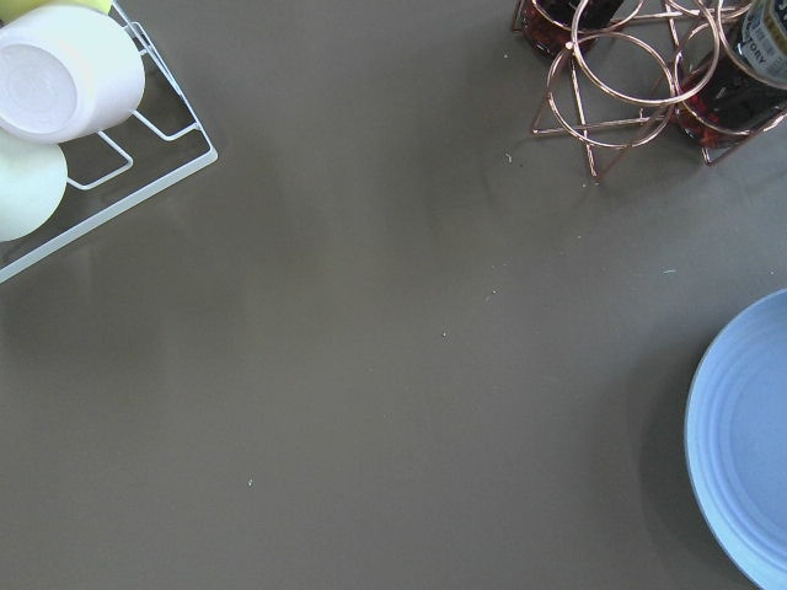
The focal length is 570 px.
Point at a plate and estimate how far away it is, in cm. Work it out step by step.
Position in the image: (744, 455)
Opposite edges: (735, 317), (735, 564)
Apparent span = 564 - 317 = 247 px
True span ≈ 16.2 cm
Depth = focal length × true span / apparent span = 570 × 16.2 / 247 = 37.4 cm
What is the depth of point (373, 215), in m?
0.440
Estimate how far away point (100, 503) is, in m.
0.406
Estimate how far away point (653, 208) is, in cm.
43.7
